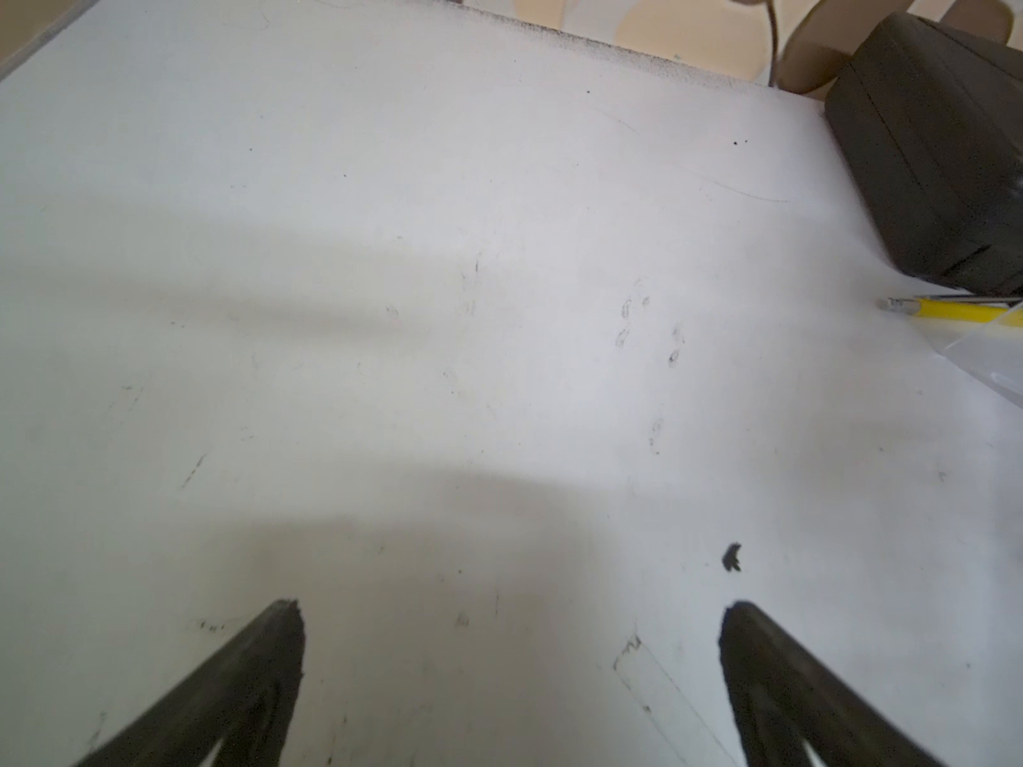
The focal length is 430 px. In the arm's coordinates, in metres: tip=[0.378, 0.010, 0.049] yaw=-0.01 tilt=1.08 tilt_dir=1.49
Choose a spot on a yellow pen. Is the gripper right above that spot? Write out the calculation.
Yellow pen: at (999, 319)
Where the gripper would land: (499, 642)
Gap right in the picture: about 0.288 m
Gap up in the picture: about 0.155 m
Picture right, in the arm's axes = (cos(yaw), sin(yaw)) = (cos(-0.01), sin(-0.01)) = (1.000, -0.010)
Picture up, in the arm's axes = (-sin(yaw), cos(yaw)) = (0.010, 1.000)
Move = gap right * picture right + gap up * picture up = 0.288 * (1.000, -0.010) + 0.155 * (0.010, 1.000) = (0.290, 0.152) m
New position = tip + move = (0.378, 0.010) + (0.290, 0.152) = (0.668, 0.162) m
Length of the move = sqrt(0.290^2 + 0.152^2) = 0.327 m
Lined up (within 0.02 m)? 0.327 >= 0.02, so no
